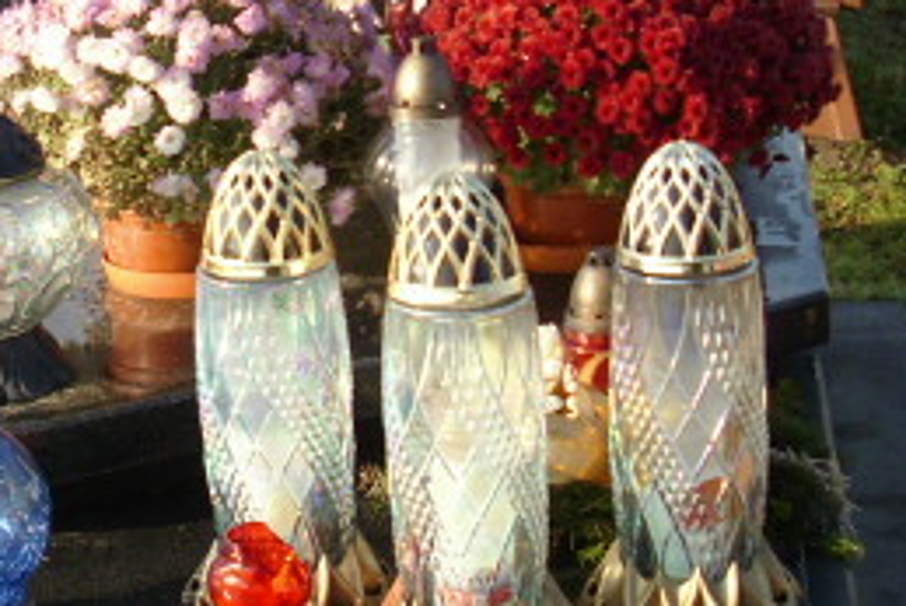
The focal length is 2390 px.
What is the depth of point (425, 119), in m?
2.38
